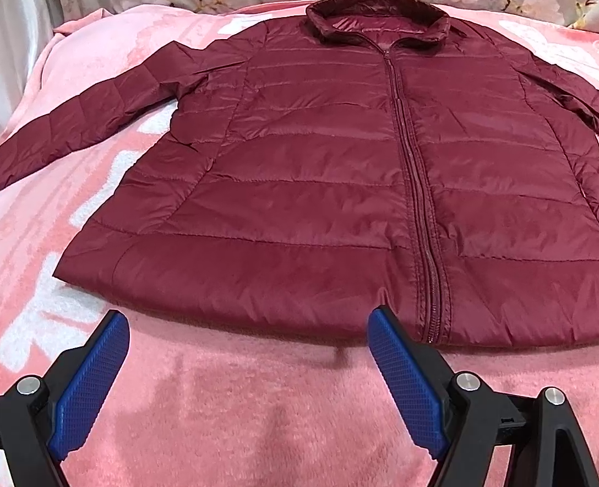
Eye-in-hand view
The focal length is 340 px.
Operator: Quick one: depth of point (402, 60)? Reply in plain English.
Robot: I'd estimate 16.0 inches.
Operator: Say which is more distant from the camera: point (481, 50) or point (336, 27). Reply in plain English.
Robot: Point (336, 27), by depth.
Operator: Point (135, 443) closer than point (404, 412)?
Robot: no
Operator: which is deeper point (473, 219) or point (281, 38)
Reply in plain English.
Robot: Point (281, 38) is farther.
